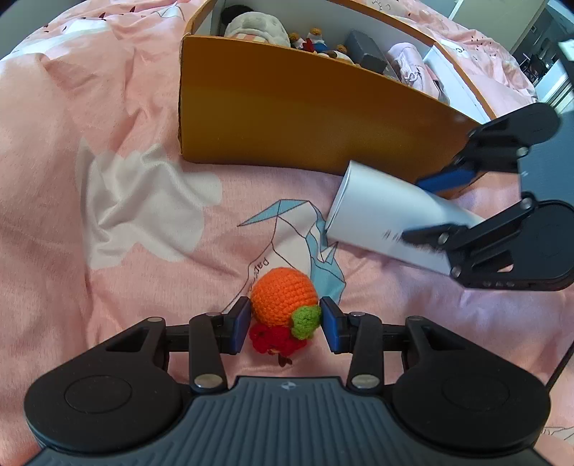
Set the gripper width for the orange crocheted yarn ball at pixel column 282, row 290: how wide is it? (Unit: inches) approx. 1.5 in
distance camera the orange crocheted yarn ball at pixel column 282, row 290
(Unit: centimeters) approx. 14.2 cm
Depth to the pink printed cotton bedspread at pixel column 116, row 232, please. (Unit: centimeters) approx. 17.1 cm
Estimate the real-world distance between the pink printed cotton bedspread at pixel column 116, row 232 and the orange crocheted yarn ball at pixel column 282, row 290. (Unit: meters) approx. 0.132 m
